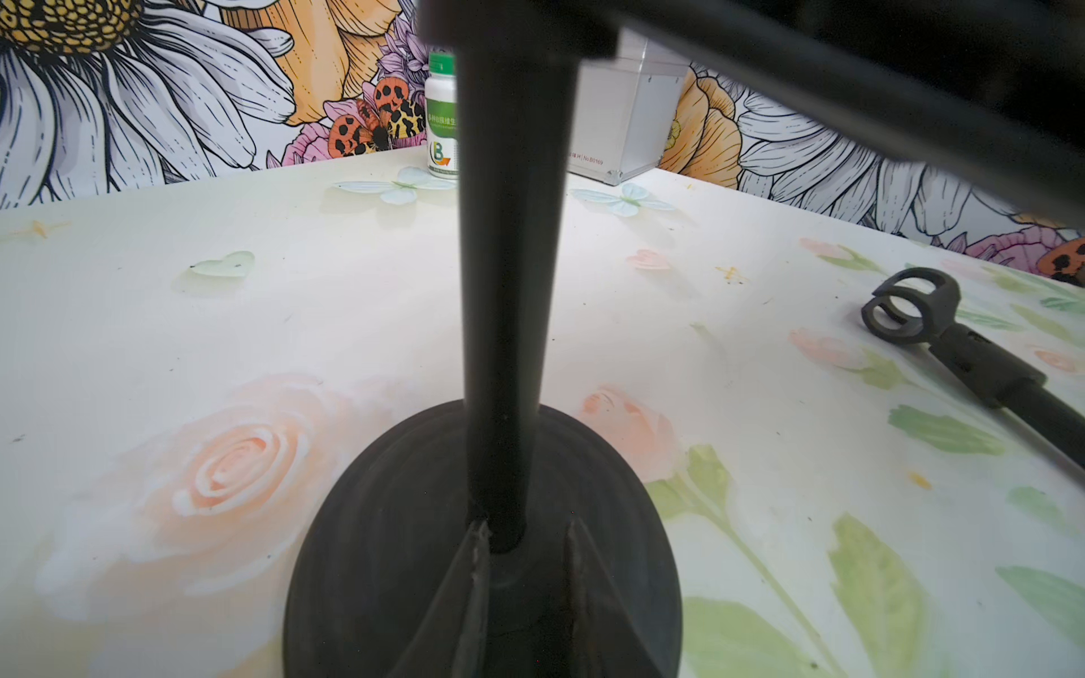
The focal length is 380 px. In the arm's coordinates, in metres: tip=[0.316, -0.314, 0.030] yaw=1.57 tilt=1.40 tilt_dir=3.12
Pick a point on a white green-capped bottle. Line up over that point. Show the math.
White green-capped bottle: at (442, 90)
Spot straight below the gripper: (523, 579)
Offset right in the picture ≈ -0.092 m
Offset up in the picture ≈ 0.391 m
Picture right, in the arm's axes = (cos(yaw), sin(yaw)) = (cos(1.57), sin(1.57)) = (0.001, 1.000)
Picture up, in the arm's axes = (-sin(yaw), cos(yaw)) = (-1.000, 0.001)
Move = offset right × picture right + offset up × picture up = -0.092 × (0.001, 1.000) + 0.391 × (-1.000, 0.001) = (-0.391, -0.092) m
Target = tip + move = (0.316, -0.314) + (-0.391, -0.092) = (-0.075, -0.406) m
Length of the move = √((-0.391)² + (-0.092)²) = 0.402 m
Lined up before the move (within 0.02 m)? 0.402 ≥ 0.02, so no
